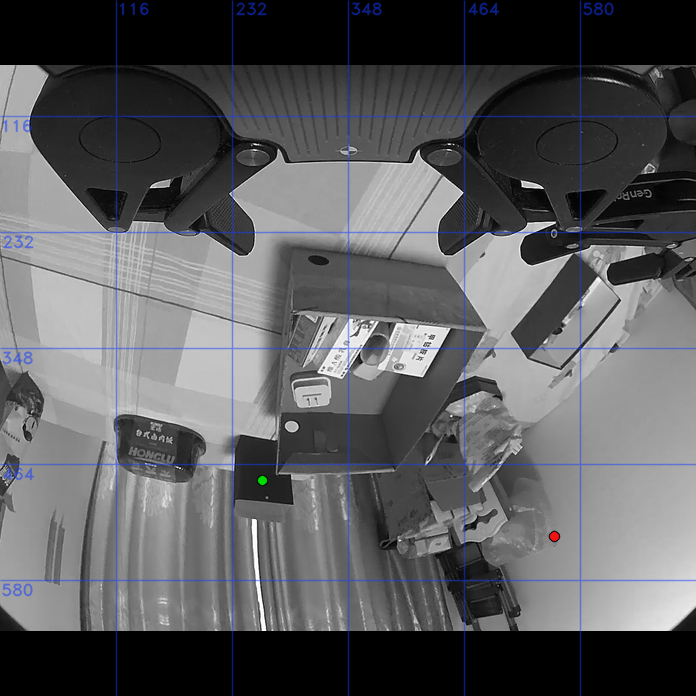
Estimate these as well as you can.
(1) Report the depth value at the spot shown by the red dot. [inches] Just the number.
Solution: 43.0
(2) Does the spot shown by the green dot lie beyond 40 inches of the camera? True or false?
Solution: false
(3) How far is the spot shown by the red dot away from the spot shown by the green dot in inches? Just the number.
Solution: 53.9
